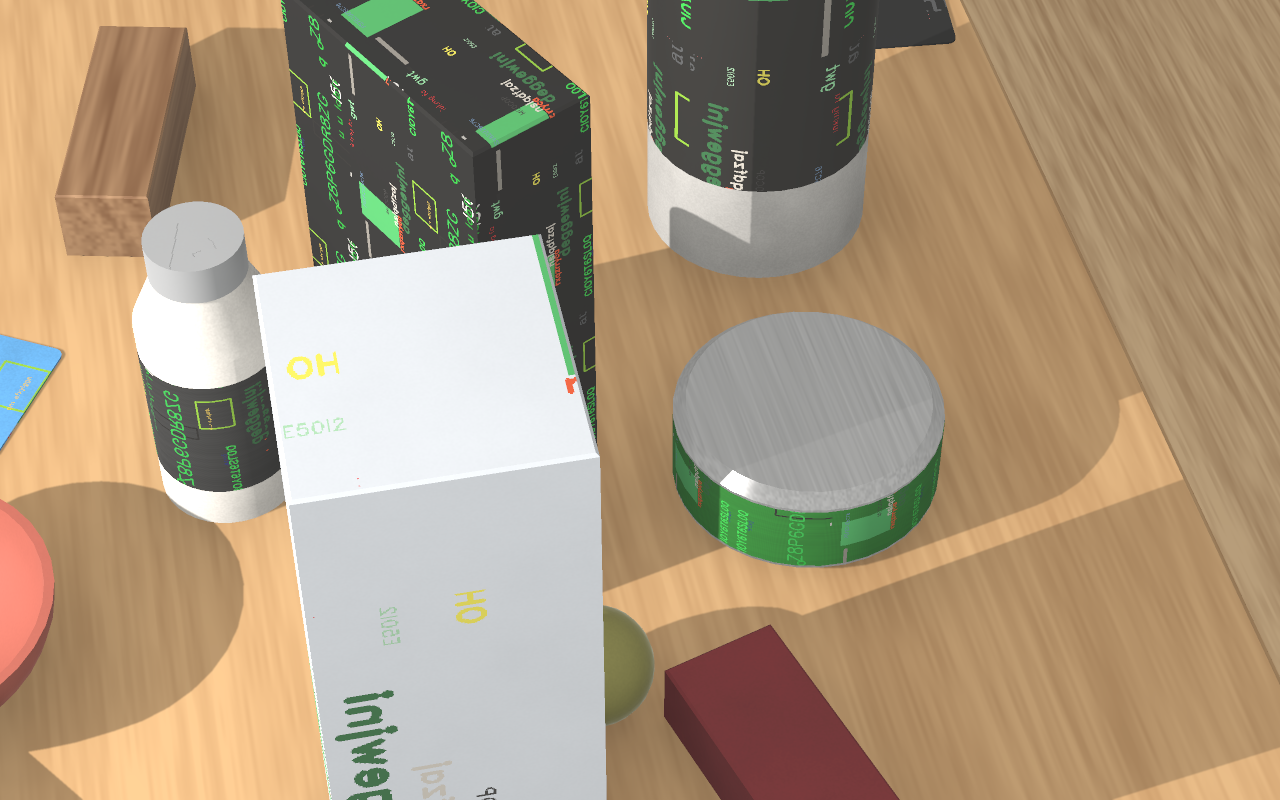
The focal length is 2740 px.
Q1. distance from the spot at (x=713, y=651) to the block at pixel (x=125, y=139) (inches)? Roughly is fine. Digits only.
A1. 12

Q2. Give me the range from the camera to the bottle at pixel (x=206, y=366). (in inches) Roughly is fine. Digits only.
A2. 32

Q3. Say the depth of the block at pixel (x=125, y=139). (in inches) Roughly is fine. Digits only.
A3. 37

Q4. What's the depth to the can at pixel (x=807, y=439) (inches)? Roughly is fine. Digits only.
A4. 33

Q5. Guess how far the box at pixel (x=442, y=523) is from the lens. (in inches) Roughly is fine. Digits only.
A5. 24

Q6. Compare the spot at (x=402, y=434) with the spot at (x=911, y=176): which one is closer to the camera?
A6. spot at (x=402, y=434)

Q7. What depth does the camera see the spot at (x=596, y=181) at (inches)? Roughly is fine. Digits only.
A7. 38

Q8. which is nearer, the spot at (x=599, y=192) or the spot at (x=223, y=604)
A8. spot at (x=223, y=604)

